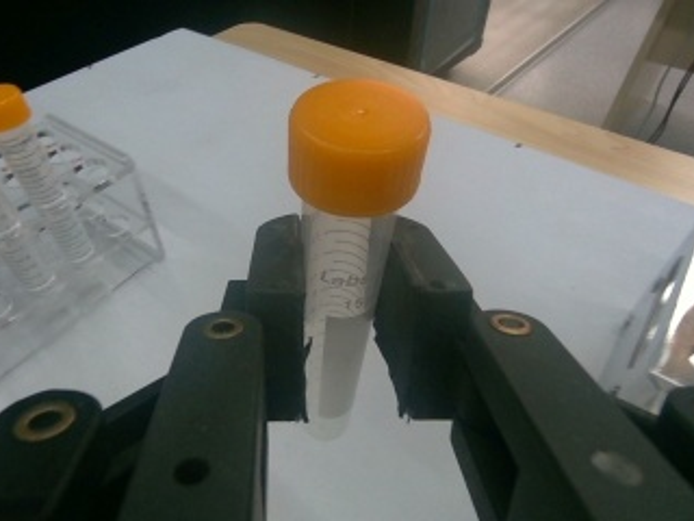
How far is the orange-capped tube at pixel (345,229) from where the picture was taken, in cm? 7 centimetres
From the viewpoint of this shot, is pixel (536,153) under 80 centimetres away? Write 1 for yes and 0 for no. 1
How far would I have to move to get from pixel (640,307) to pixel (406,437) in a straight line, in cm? 13 centimetres
